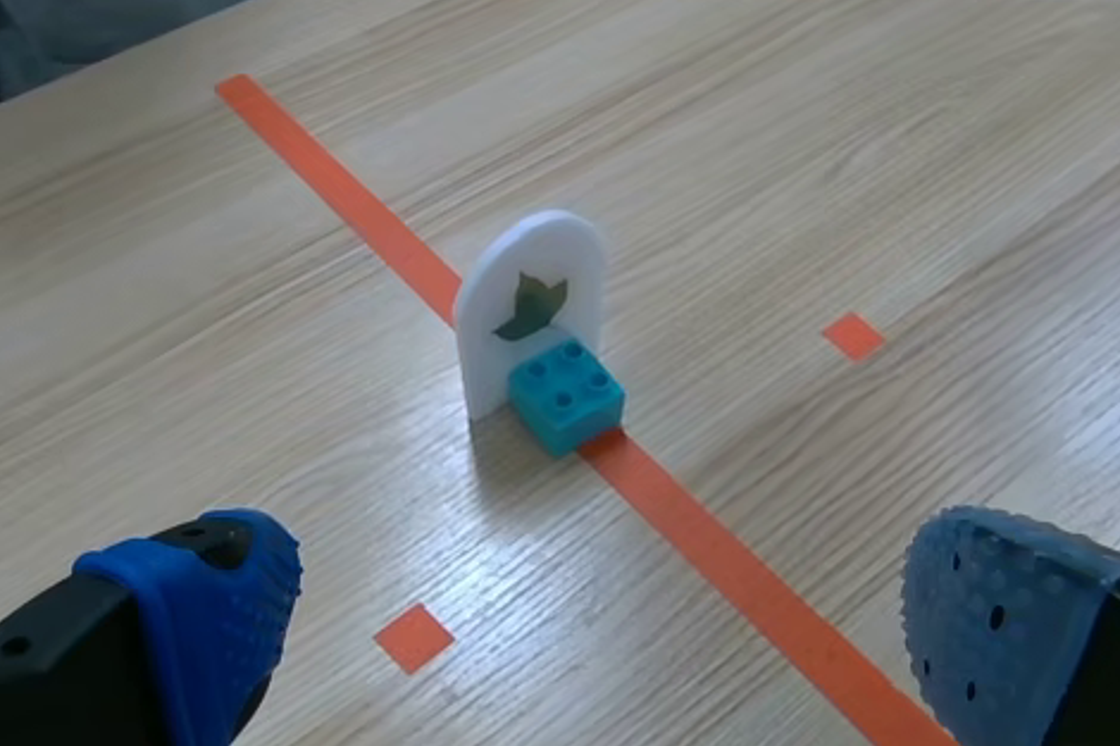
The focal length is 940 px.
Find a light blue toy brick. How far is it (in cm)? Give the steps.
Location: (563, 392)
Opposite edges: (543, 354), (590, 438)
Apparent size = √((590 − 543)² + (438 − 354)²) = 96 px
True size ≈ 3.6 cm
Depth = focal length × true size ÷ apparent size = 940 × 3.6 ÷ 96 = 35.2 cm
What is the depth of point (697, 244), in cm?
41.7
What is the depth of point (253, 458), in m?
0.36
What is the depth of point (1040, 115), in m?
0.46
